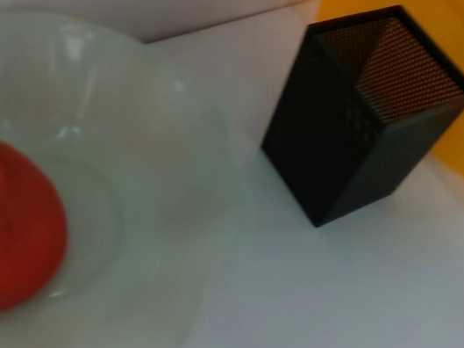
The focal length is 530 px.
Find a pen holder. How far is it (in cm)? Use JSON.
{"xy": [331, 129], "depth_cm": 28.7}
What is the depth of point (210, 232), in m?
0.284
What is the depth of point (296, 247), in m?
0.335
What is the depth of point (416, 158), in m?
0.327
